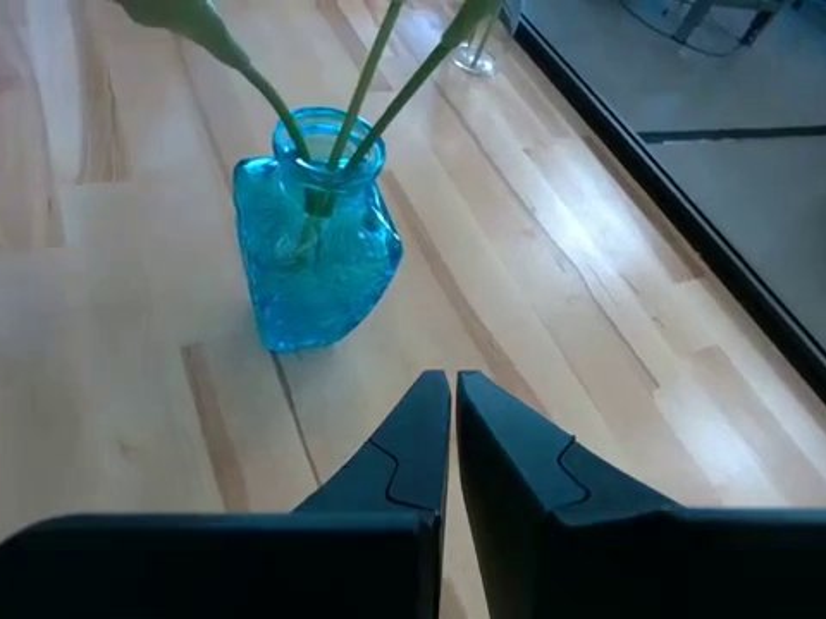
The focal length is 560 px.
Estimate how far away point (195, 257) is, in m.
0.33
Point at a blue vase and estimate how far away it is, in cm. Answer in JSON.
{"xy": [322, 258], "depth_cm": 24.7}
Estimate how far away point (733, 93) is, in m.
2.66
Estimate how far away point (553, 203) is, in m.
0.45
